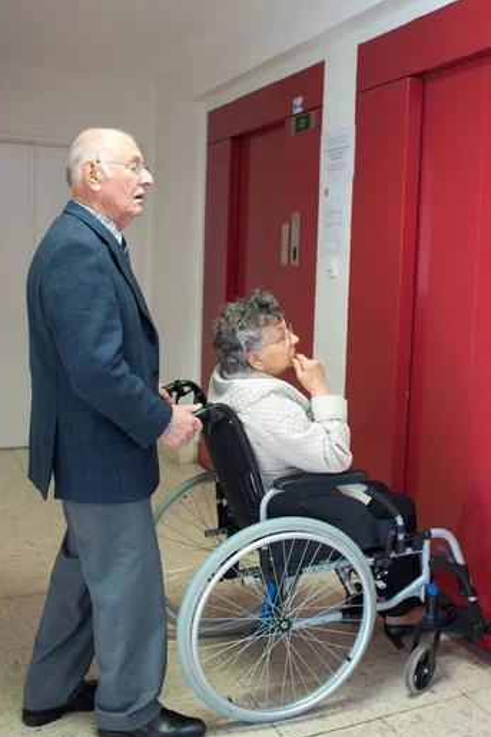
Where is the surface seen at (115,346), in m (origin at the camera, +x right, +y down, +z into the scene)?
(-0.28, -0.05, 1.69)

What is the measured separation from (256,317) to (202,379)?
7.95 ft

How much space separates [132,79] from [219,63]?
1202mm

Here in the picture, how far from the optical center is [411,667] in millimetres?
2135

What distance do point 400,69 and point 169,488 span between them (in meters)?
2.38

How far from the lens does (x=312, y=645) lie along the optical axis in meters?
2.44

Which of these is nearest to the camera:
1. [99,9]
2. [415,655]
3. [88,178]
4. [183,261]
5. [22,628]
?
[88,178]

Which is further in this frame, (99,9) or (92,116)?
(92,116)

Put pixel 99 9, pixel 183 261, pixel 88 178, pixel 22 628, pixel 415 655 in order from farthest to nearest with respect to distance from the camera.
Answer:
pixel 183 261, pixel 99 9, pixel 22 628, pixel 415 655, pixel 88 178

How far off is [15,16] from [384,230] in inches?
91.0

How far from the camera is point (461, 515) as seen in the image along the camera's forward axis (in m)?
2.56

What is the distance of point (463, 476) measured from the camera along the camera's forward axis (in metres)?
2.56

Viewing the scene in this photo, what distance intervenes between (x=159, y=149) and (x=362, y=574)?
12.0 feet

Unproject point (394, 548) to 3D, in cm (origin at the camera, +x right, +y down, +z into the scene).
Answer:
(40, 49, 212)

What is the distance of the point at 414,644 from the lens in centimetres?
219

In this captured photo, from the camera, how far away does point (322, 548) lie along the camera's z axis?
2.09 meters

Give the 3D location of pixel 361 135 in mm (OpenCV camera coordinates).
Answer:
(440, -883, 2964)

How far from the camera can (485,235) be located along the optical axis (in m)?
2.44

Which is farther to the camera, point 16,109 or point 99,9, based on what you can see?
point 16,109

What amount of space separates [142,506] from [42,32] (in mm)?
3174

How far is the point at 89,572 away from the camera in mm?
1846

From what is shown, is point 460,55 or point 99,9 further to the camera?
point 99,9

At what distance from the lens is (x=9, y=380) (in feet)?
16.3
